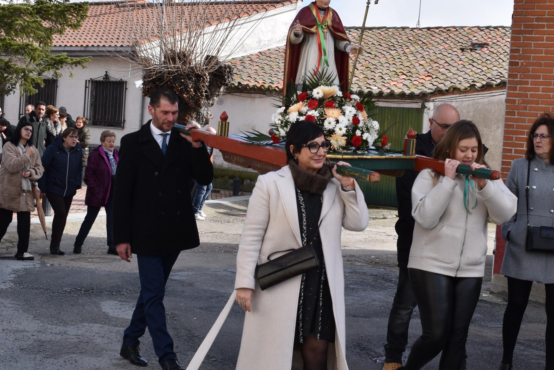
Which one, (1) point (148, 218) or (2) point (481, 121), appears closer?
(1) point (148, 218)

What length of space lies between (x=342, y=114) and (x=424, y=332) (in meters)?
1.54

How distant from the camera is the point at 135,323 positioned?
580 cm

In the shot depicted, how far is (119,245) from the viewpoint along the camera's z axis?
5.48m

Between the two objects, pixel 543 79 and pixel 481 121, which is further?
pixel 481 121

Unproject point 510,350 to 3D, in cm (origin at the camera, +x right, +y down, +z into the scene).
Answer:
(171, 121, 583)

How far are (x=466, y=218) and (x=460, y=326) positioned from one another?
0.64 metres

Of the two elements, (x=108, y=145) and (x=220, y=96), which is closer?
(x=108, y=145)

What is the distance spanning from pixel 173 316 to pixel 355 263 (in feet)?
13.9

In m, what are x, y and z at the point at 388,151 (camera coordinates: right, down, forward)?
(0.78, -0.24, 5.61)

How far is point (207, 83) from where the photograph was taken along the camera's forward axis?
1676cm

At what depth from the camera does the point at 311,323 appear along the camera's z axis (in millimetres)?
4294

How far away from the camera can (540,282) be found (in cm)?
545

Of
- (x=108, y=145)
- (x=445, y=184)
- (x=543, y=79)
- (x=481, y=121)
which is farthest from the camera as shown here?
(x=481, y=121)

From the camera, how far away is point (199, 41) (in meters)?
17.0

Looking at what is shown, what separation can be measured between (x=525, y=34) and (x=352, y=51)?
3.41 meters

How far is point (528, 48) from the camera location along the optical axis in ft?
29.7

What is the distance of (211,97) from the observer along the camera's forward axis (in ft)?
56.1

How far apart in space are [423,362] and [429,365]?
1.57m

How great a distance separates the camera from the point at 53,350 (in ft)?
20.0

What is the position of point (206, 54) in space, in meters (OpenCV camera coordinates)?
(-1.46, -2.72, 17.00)

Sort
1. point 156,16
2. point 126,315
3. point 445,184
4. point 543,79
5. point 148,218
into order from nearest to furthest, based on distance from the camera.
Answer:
1. point 445,184
2. point 148,218
3. point 126,315
4. point 543,79
5. point 156,16

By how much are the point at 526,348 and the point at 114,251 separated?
5.91 metres
